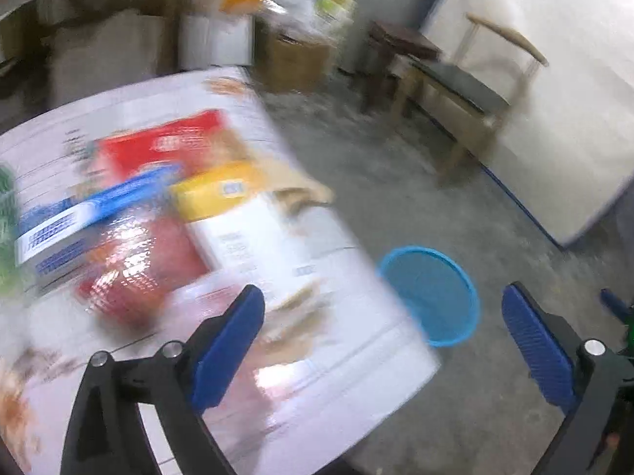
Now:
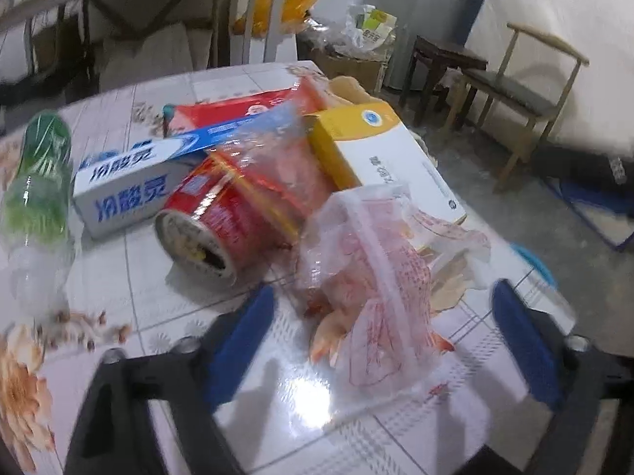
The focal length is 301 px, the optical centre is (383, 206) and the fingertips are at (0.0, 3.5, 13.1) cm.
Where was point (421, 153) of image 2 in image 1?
[274, 225]
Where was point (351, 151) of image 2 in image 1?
[205, 232]
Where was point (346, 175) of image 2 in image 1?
[207, 252]
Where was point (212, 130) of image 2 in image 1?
[118, 192]
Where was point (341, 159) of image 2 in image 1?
[198, 239]
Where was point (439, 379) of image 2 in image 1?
[279, 419]
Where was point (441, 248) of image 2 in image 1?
[279, 319]
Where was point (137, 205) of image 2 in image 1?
[66, 262]
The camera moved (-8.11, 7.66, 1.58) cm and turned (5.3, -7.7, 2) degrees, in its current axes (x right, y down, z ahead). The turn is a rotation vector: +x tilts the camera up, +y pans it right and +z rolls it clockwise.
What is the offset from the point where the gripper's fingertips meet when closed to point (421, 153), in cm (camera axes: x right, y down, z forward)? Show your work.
Match in image 1: (274, 225)
Lens distortion: small
Corrected for the turn = (274, 225) rotated by (-5.3, 7.7, -2) degrees = (318, 255)
Shift in x = 318 - 421 = -103 px
Pixels from centre = 318 - 383 = -65 px
Depth = (focal length * move right - pixels from centre * move ahead) / shift = (301 * (-8.11) - (-65) * 1.58) / (-103) = (-2441.11 - (-102.7)) / (-103) = -2338.41 / (-103) = 22.7 cm
Right of the camera = (x - centre x) * depth / focal length = (421 - 383) * 22.7 / 301 = 2.9 cm
Down from the camera = (y - centre y) * depth / focal length = (153 - 206) * 22.7 / 301 = -4.0 cm
Offset = (right, down, depth) - fingertips = (2.9, -4.0, 22.7) - (0.0, 3.5, 13.1) = (2.9, -7.5, 9.6) cm
Would the fingertips close on that exact spot? no
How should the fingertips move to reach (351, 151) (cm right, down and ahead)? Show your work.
Match in image 1: (205, 232)
Lens distortion: large, but it mostly cancels out here
Corrected for the turn = (205, 232) rotated by (-5.3, 7.7, -2) degrees = (255, 263)
Shift in y = 263 - 151 = 112 px
Pixels from centre = 263 - 206 = 57 px
Depth = (focal length * move down - pixels from centre * move ahead) / shift = (301 * 7.66 - 57 * 1.58) / 112 = (2305.66 - 90.06) / 112 = 2215.6 / 112 = 19.8 cm
Right of the camera = (x - centre x) * depth / focal length = (351 - 383) * 19.8 / 301 = -2.1 cm
Down from the camera = (y - centre y) * depth / focal length = (151 - 206) * 19.8 / 301 = -3.6 cm
Offset = (right, down, depth) - fingertips = (-2.1, -3.6, 19.8) - (0.0, 3.5, 13.1) = (-2.1, -7.1, 6.7) cm
Would the fingertips close on that exact spot? no
